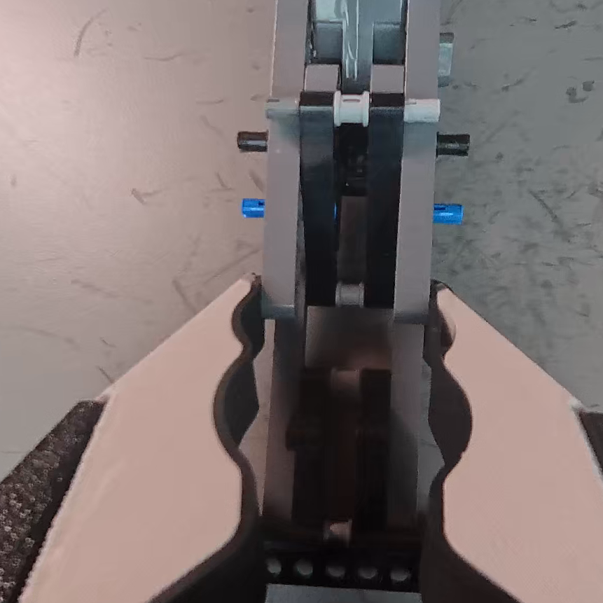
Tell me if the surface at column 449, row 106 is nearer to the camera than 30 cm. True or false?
true
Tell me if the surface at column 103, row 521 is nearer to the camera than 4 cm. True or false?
false
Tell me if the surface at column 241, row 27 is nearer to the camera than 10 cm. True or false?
false
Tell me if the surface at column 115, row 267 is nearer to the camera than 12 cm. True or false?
false
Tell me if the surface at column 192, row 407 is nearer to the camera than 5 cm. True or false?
false
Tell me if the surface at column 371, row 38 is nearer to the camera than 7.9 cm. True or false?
false
